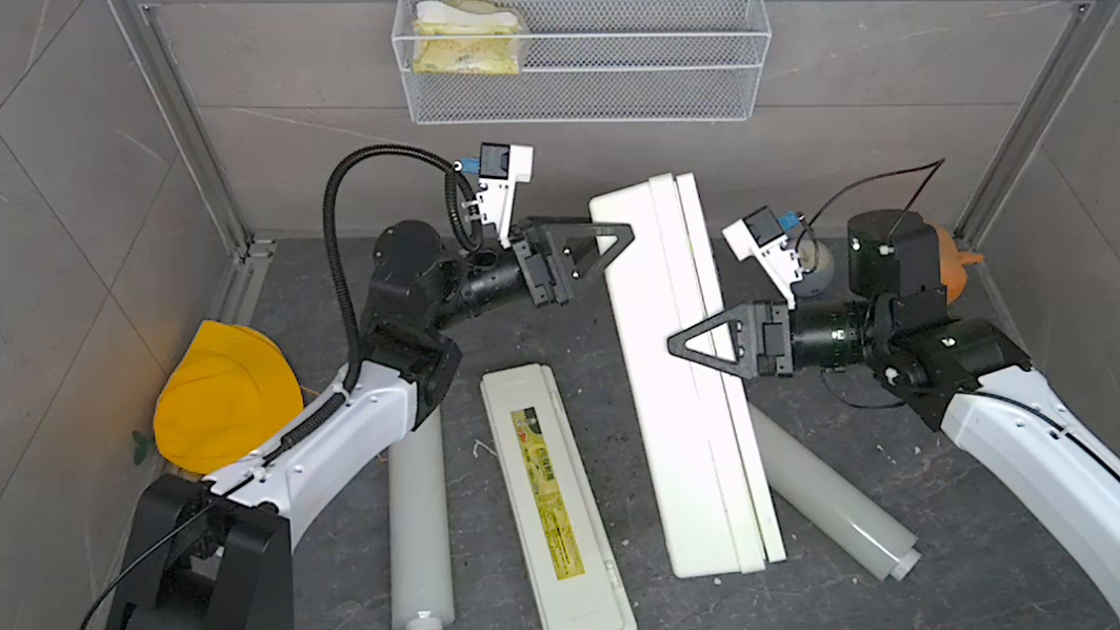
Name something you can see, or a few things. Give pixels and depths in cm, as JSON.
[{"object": "yellow wipes packet", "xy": [452, 38], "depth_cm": 88.6}, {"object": "closed white wrap dispenser", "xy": [581, 599], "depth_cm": 79.2}]
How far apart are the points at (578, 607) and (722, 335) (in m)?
0.342
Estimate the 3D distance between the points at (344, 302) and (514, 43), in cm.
41.3
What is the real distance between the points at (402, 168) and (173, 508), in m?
0.335
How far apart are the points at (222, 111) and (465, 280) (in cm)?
63.5
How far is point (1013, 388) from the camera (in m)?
0.534
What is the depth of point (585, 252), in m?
0.755
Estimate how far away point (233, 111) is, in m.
1.088
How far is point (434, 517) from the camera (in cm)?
88.5
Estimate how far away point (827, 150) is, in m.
1.166
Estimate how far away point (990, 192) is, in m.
1.173
